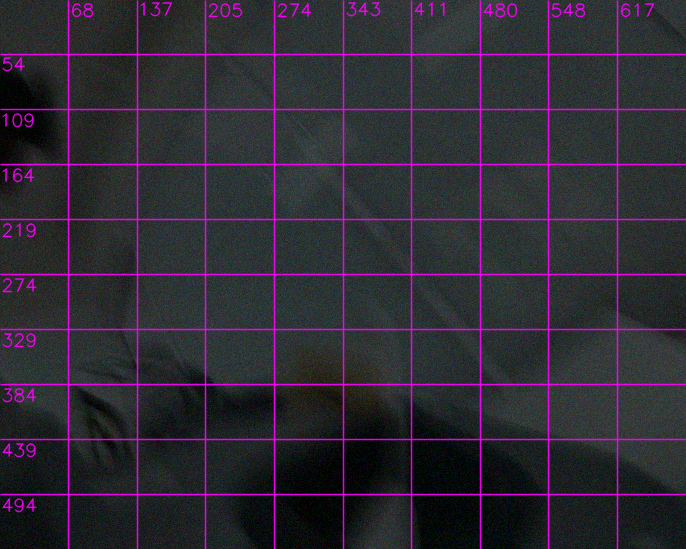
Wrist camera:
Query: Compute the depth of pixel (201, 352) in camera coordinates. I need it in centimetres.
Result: Approx. 97.9 centimeters.
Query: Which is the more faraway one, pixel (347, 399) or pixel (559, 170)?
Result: Pixel (559, 170).
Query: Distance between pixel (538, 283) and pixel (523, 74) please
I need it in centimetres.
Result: Approx. 49.2 centimeters.
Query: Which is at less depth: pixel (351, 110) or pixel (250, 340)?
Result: Pixel (351, 110).
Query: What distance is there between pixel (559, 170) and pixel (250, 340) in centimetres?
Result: Approx. 99.1 centimeters.
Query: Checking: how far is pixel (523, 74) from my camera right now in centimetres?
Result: Approx. 37.7 centimeters.
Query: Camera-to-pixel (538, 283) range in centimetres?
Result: Approx. 42.1 centimeters.
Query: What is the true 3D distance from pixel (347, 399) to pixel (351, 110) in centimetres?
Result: Approx. 66.8 centimeters.
